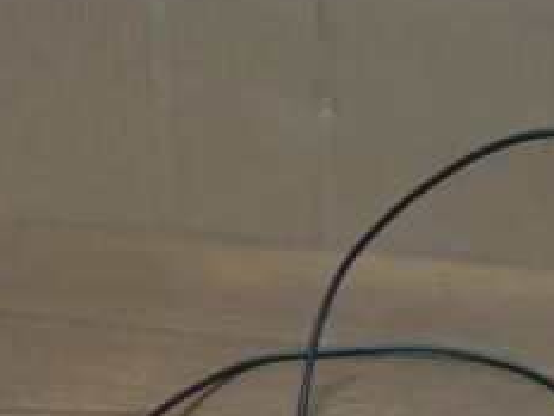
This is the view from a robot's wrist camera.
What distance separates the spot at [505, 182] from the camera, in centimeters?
Somewhere near 59.1cm.
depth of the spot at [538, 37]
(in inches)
Maybe 21.7in.
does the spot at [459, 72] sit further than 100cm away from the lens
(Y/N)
N
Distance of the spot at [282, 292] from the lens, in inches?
Close to 22.4in.
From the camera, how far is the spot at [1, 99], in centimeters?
The depth is 71.0cm.
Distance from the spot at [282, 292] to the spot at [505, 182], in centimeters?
It's about 19.2cm.
